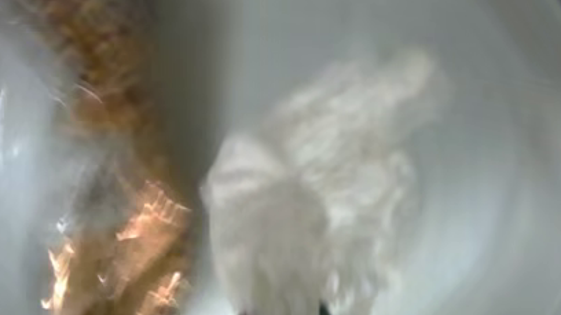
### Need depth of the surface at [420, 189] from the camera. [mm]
About 122 mm.

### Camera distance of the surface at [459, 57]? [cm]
About 11.2 cm.

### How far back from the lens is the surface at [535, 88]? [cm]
About 11.0 cm.

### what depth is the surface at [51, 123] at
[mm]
About 120 mm.

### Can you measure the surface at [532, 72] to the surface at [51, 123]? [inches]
About 4.9 in.

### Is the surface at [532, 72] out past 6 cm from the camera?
Yes.

